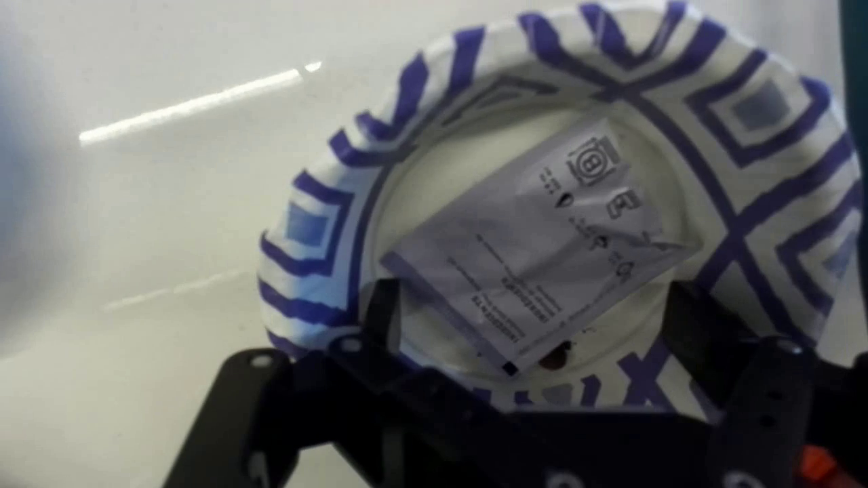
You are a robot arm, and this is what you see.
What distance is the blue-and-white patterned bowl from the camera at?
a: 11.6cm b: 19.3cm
a
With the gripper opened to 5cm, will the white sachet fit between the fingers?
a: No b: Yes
a
